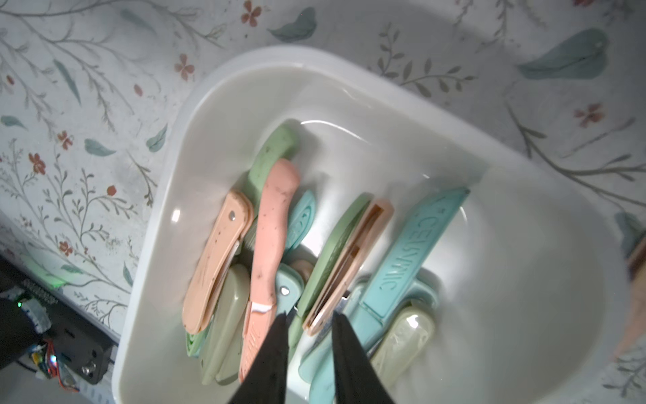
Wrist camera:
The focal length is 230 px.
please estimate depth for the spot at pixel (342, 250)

I'd estimate 5.3 in.

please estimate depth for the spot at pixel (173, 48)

I'd estimate 5.7 in.

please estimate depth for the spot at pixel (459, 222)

I'd estimate 5.0 in.

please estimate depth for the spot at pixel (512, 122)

I'd estimate 4.5 in.

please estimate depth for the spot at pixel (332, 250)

I'd estimate 5.3 in.

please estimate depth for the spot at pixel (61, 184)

I'd estimate 7.9 in.

